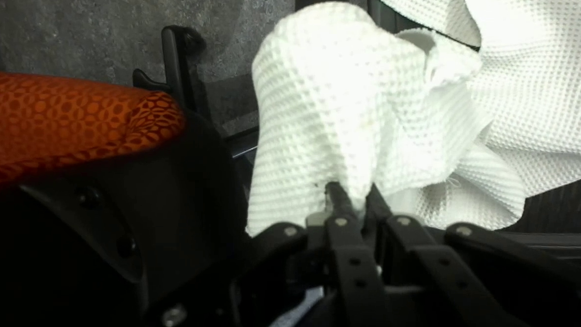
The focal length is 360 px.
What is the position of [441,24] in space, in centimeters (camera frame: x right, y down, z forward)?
(13.0, -12.0, 31.5)

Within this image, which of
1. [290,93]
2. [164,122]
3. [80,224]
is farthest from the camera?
[164,122]

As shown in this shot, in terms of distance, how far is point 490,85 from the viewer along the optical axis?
0.319 metres

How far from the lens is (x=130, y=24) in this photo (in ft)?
2.806

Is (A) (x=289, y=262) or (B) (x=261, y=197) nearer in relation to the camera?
(A) (x=289, y=262)

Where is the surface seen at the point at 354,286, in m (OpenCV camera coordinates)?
(0.016, 0.030, 0.089)

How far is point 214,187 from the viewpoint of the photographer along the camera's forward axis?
378 mm

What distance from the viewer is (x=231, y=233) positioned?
1.317 ft

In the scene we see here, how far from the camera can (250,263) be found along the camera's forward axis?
10.3 cm

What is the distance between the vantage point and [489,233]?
12.1cm

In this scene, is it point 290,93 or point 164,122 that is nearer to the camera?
point 290,93

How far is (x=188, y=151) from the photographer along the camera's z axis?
0.357 meters

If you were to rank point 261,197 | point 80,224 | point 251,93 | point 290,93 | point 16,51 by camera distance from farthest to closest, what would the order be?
point 16,51 > point 251,93 > point 80,224 > point 261,197 > point 290,93

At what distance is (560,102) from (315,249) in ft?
0.968

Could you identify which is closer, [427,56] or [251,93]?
[427,56]

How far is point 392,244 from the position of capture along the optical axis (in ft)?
0.405

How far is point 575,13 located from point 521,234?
239 millimetres

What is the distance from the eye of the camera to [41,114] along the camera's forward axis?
39.7cm

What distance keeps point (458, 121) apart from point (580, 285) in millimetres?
119

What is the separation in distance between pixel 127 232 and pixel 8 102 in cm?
25.6

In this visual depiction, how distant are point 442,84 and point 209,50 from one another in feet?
2.436

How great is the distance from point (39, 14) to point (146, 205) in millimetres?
888

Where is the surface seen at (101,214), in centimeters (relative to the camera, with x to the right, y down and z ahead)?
(-13.9, 3.8, 26.3)
